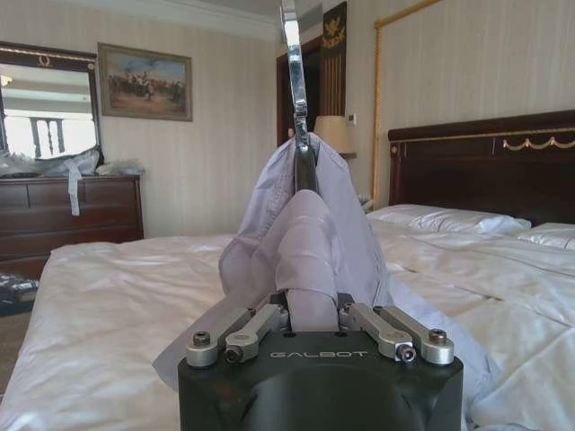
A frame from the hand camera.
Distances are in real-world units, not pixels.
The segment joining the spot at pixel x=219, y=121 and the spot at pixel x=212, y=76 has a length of 45 cm.
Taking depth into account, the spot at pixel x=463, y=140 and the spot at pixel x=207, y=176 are 250 cm apart.
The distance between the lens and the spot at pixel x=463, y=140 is 209 cm.
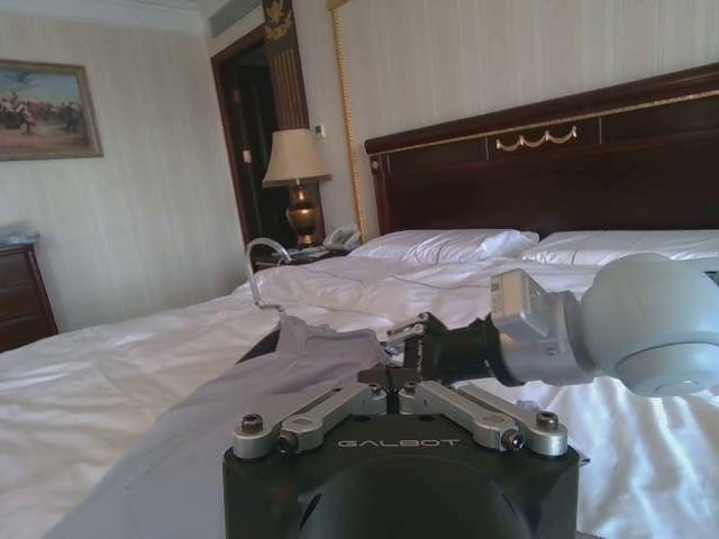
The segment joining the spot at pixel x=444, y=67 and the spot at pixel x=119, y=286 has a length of 276 cm.
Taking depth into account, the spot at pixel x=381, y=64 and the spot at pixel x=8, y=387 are 216 cm apart.
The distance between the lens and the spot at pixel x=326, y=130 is 283 cm.
